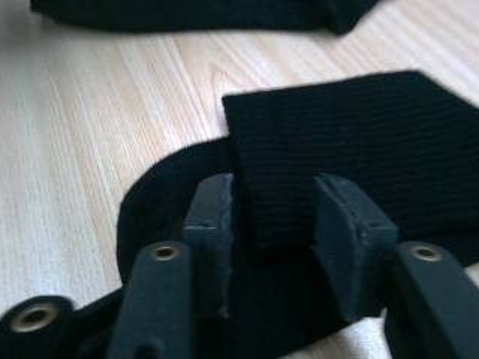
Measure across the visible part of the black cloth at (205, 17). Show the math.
Actual size ≈ 17.5 cm
Edge pixels: (51, 17), (359, 17)
Size in pixels = 359 - 51 = 308 px
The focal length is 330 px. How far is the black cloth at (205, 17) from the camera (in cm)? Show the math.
Distance from the camera = focal length · actual size / size in pixels = 330 · 17.5 / 308 = 18.8 cm
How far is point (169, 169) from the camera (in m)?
0.11
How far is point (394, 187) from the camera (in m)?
0.10
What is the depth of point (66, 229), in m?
0.12
